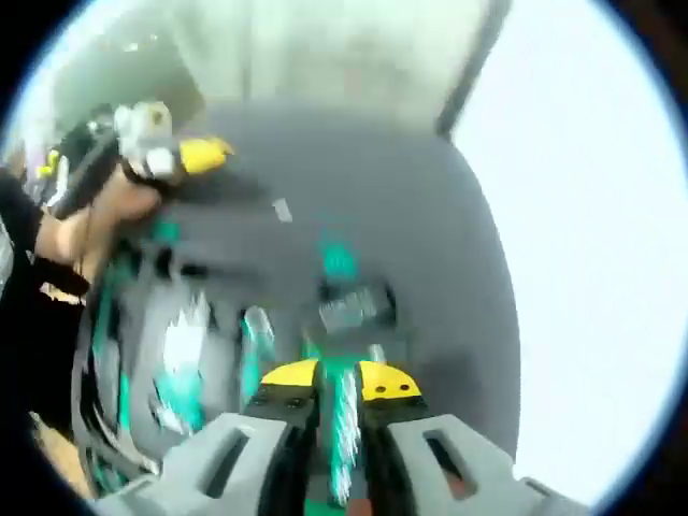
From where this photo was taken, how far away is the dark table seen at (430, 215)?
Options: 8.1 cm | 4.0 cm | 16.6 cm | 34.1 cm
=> 34.1 cm
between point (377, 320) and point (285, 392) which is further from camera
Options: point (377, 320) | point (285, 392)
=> point (377, 320)
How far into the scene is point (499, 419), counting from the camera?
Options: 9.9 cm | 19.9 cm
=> 19.9 cm
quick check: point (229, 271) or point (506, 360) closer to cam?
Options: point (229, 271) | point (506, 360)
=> point (229, 271)
